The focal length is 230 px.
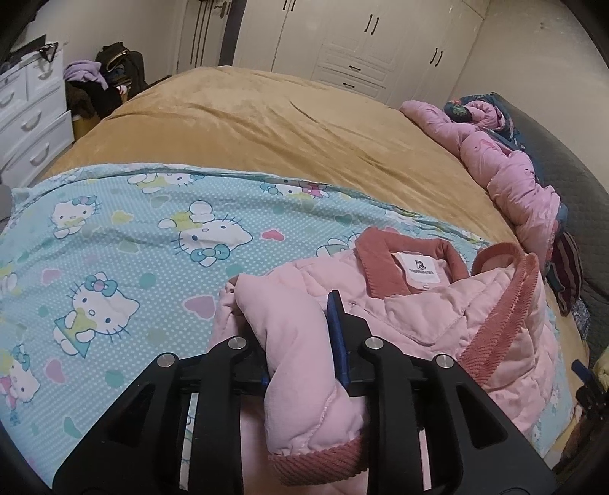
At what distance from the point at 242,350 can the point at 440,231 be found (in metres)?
0.517

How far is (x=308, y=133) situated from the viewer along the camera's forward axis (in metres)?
0.593

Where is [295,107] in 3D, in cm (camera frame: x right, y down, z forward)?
(-3.2, -49.9, 76.5)

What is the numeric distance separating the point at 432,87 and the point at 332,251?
2781 mm

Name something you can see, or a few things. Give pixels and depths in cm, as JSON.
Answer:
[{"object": "tan bedspread", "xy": [267, 122], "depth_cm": 57.7}, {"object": "sheet", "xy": [114, 266], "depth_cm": 22.1}]

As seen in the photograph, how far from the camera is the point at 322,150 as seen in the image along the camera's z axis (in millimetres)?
536

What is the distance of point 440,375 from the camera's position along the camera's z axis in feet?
0.189

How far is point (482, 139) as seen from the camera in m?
0.874

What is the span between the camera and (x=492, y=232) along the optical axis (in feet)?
1.918

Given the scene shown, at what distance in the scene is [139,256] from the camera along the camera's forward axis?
0.797 feet

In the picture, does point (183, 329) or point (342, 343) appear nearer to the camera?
point (342, 343)

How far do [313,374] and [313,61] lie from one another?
8.235 ft

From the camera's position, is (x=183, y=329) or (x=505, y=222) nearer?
(x=183, y=329)

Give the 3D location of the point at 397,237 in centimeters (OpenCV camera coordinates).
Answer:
(15.3, -0.9, 36.3)

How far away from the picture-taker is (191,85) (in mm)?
699

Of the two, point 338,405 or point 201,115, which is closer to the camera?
point 338,405

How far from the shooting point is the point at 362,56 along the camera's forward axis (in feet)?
5.742

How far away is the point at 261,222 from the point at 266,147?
236 millimetres
